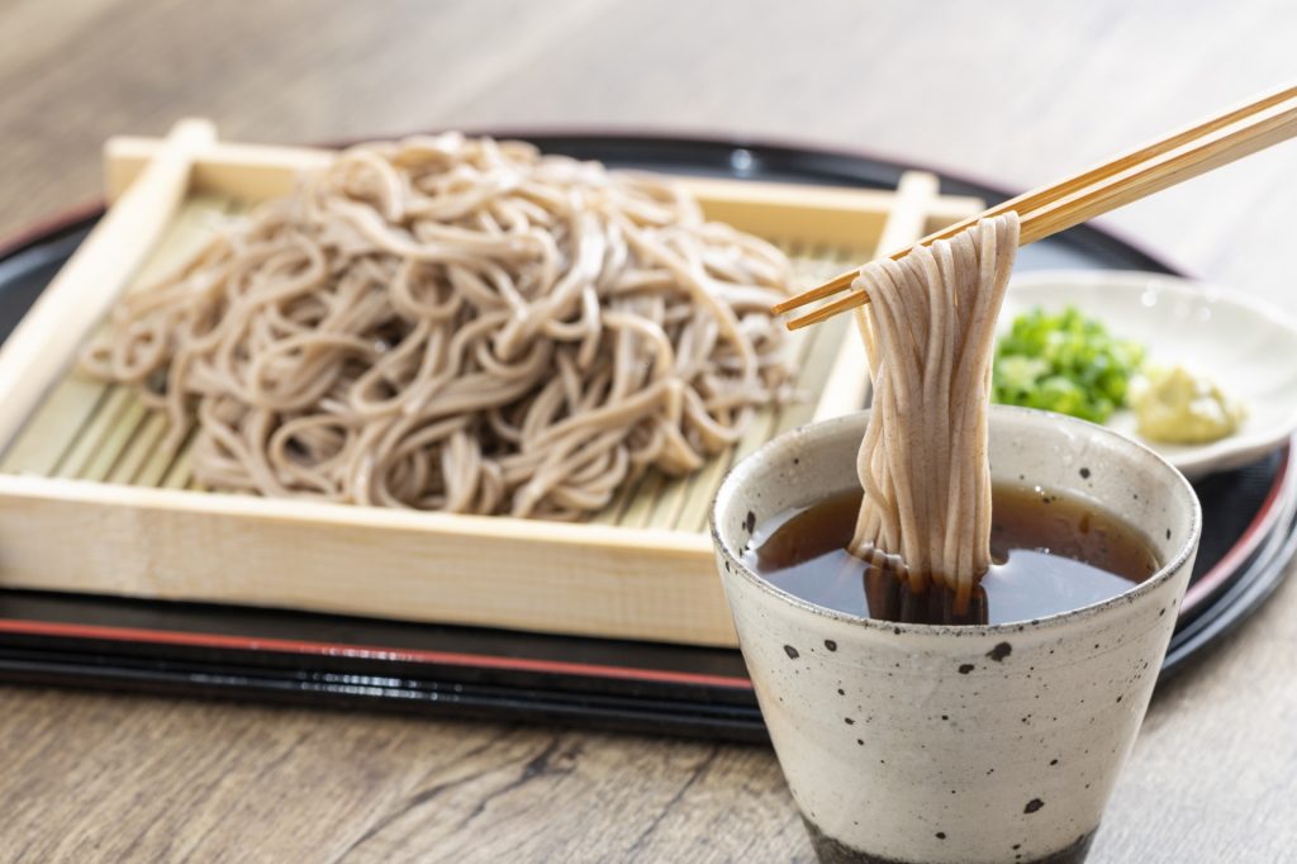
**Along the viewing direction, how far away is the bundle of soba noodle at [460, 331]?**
approx. 64.4 cm

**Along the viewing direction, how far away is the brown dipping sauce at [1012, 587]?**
approx. 46.4 cm

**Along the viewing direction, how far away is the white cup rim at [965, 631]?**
approx. 42.5 cm

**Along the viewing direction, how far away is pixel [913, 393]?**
approx. 44.8 cm

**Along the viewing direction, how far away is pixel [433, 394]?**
approx. 63.8 cm

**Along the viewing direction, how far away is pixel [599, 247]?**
approx. 65.7 cm

